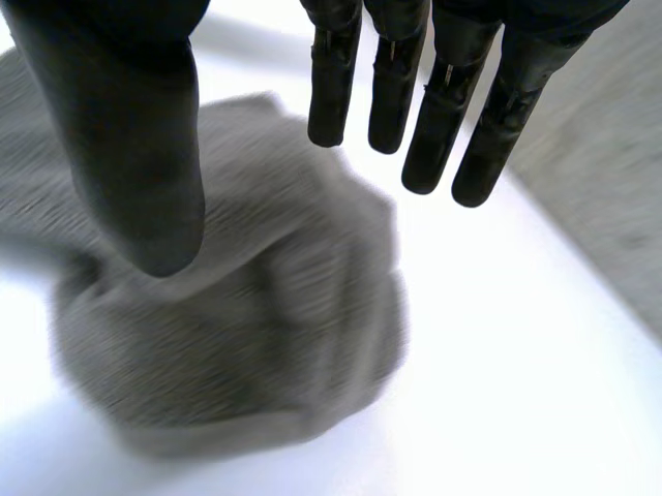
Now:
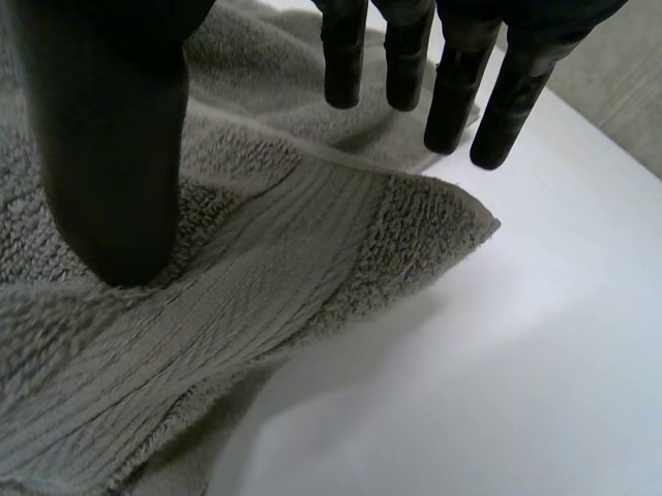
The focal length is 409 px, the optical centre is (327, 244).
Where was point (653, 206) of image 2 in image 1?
[538, 237]
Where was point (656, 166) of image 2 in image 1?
[542, 205]
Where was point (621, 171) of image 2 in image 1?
[519, 208]
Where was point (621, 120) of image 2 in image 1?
[521, 167]
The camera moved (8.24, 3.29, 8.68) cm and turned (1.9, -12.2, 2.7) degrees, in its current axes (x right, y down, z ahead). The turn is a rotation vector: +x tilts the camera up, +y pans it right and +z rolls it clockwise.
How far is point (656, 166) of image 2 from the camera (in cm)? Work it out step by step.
In image 1: (542, 205)
Lens distortion: small
With the camera's turn undone = (542, 205) rotated by (-1.9, 12.2, -2.7) degrees = (666, 200)
Disparity in y = 200 - 166 = 34 px
Pixels from centre = 200 - 244 = -44 px
Depth = (focal length × move down - pixels from centre × move ahead) / disparity = (409 × 3.29 - (-44) × 8.68) / 34 = (1345.61 - (-381.92)) / 34 = 1727.53 / 34 = 50.8 cm
